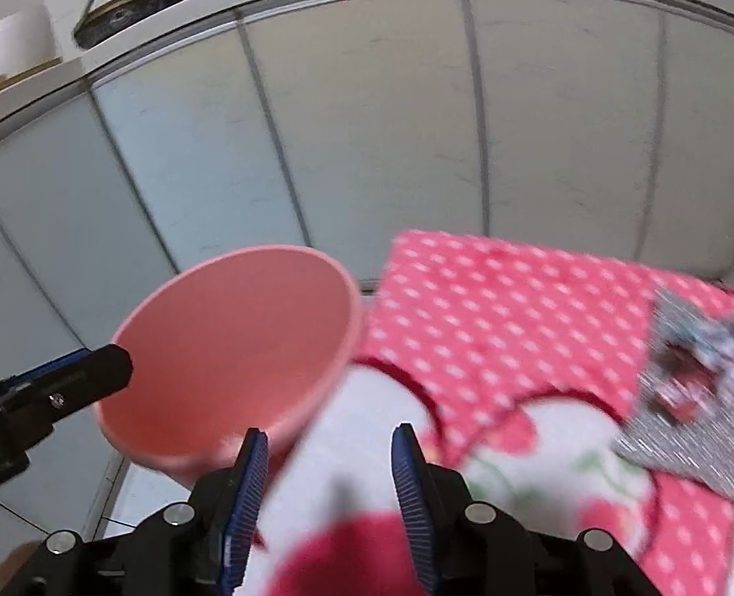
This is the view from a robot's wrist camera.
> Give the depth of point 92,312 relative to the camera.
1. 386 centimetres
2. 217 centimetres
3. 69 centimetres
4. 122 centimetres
3.
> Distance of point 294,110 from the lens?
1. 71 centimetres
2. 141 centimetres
1.
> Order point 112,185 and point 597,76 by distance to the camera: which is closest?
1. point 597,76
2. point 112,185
1.
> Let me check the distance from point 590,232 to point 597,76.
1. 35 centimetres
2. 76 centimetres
1.
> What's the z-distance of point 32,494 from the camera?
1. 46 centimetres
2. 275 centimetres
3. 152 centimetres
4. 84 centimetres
1.
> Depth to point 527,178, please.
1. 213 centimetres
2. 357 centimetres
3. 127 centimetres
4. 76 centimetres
4.
